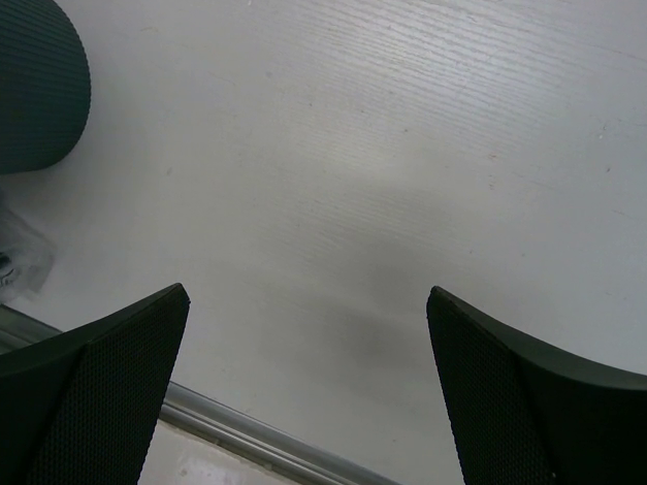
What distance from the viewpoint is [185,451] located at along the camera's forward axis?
16.25 inches

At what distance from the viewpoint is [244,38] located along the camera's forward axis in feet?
1.03

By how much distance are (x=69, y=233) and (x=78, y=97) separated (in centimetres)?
13.2

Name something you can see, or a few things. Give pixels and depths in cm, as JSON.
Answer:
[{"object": "bin", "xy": [34, 77], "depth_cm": 29.9}, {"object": "metal rail", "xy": [250, 432], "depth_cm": 39.5}]

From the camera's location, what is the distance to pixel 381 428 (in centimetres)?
36.1

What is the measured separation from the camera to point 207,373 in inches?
15.40

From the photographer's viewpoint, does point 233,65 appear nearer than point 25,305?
Yes

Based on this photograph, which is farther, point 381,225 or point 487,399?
point 381,225

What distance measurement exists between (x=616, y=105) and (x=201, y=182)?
12.36 inches

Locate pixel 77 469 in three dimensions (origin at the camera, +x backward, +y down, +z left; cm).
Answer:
(-8.5, 4.9, 5.3)

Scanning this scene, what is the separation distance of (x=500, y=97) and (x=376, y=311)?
0.19 meters

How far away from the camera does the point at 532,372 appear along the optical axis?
7.4 cm

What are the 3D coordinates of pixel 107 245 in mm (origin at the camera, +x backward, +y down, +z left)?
(-385, 2, 207)

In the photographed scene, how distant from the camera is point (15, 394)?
68 millimetres

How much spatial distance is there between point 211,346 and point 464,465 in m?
0.31

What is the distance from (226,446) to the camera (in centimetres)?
40.6

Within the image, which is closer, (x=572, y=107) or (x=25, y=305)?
(x=572, y=107)

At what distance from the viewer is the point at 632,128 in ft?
0.88
